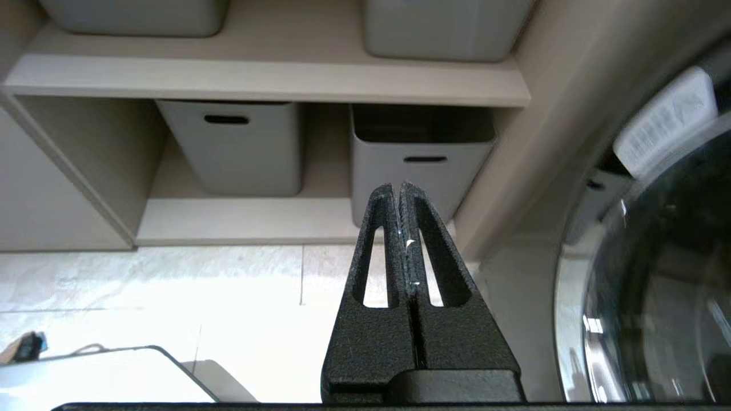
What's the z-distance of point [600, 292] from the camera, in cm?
Around 40.6 centimeters.
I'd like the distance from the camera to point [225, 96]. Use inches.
I'd estimate 20.4 inches.
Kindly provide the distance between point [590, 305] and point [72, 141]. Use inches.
Straight line: 31.0 inches.
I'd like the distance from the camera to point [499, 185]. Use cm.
I'd say 66.0 centimeters.
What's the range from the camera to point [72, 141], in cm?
60.3 centimeters from the camera.
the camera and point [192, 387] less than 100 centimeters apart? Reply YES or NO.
YES
